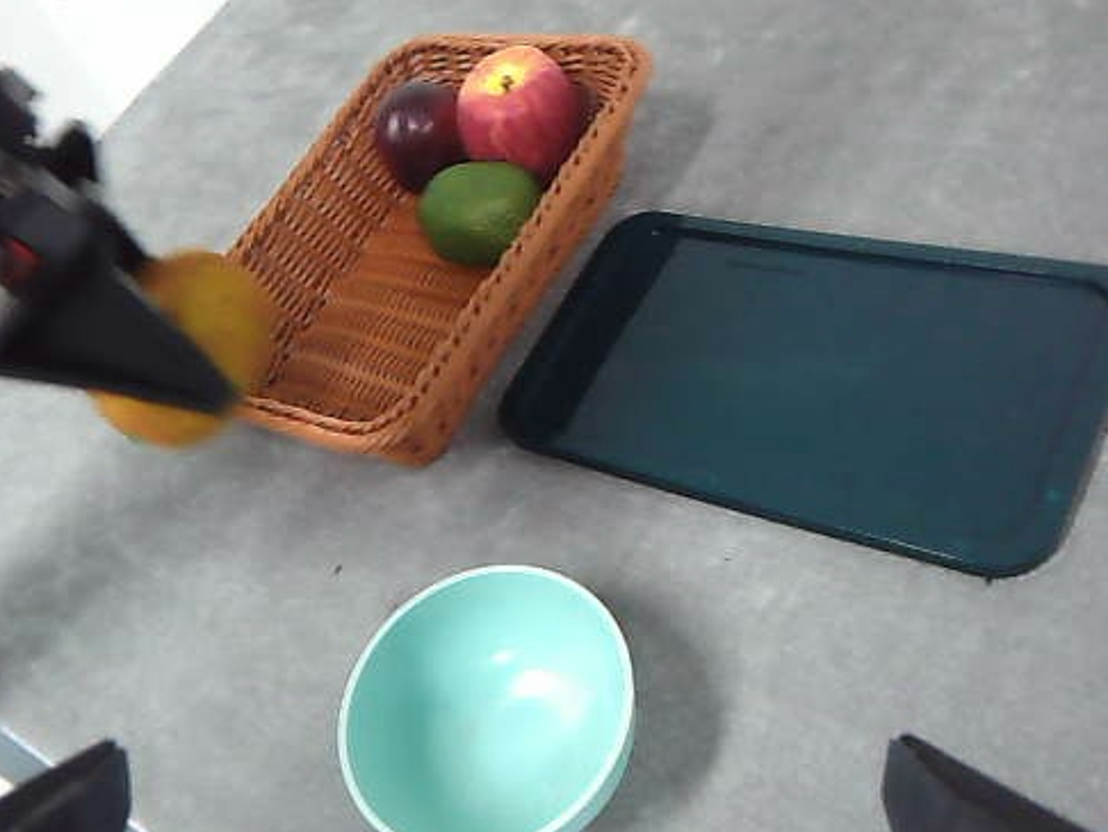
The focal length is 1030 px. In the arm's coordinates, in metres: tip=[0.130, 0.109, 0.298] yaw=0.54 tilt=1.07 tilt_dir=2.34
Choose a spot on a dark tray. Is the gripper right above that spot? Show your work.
Dark tray: pixel (831, 381)
Where the gripper would land: below the picture
Error right in the picture ≈ 0.056 m
Error up in the picture ≈ 0.292 m
Picture right, in the arm's axes = (cos(yaw), sin(yaw)) = (cos(0.54), sin(0.54)) = (0.858, 0.514)
Picture up, in the arm's axes = (-sin(yaw), cos(yaw)) = (-0.514, 0.858)
Move = error right × picture right + error up × picture up = 0.056 × (0.858, 0.514) + 0.292 × (-0.514, 0.858) = (-0.102, 0.279) m
Goal = tip + move = (0.130, 0.109) + (-0.102, 0.279) = (0.028, 0.388) m
Distance to move = √((-0.102)² + 0.279²) = 0.297 m
Lined up (within 0.02 m)? 0.297 ≥ 0.02, so no
